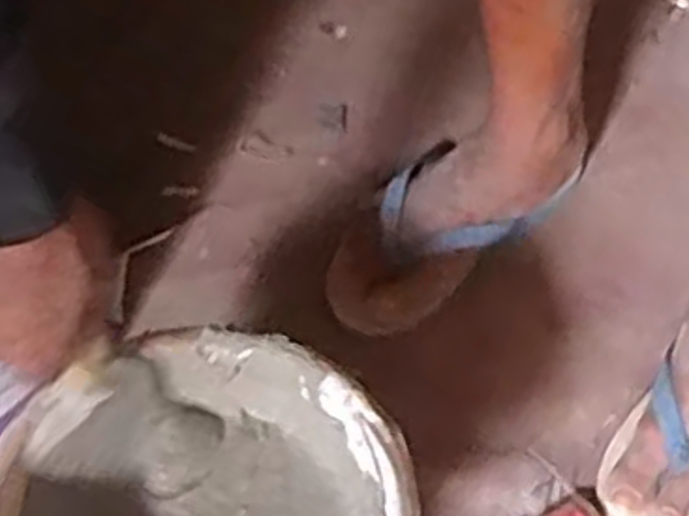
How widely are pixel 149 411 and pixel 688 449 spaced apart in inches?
14.49

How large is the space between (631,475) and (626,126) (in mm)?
358

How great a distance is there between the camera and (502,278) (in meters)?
0.899

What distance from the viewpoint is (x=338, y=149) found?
3.268 feet

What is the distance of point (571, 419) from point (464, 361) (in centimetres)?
9.6

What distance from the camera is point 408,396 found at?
838 mm

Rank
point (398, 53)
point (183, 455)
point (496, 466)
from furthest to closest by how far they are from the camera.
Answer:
point (398, 53) > point (496, 466) > point (183, 455)

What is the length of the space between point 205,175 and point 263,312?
6.24 inches

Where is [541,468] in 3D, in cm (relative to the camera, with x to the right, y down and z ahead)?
(14.5, 15.5, 79.4)

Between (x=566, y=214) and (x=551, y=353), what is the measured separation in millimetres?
141

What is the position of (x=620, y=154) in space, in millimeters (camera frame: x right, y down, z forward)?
(245, -92, 967)

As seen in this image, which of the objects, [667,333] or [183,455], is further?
[667,333]

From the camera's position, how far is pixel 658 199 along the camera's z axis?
3.053 ft

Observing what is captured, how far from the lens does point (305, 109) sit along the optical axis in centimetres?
102.1

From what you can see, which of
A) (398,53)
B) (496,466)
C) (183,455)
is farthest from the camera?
(398,53)

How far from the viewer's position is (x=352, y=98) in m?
1.025

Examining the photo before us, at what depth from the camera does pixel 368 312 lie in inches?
33.95

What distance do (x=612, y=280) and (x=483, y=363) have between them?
5.32 inches

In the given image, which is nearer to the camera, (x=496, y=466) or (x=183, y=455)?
(x=183, y=455)

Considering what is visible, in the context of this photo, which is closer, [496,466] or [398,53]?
[496,466]

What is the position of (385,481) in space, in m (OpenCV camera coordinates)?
(0.023, 0.127, 0.617)

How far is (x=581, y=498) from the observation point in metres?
0.768

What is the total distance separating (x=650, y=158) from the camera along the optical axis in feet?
3.137
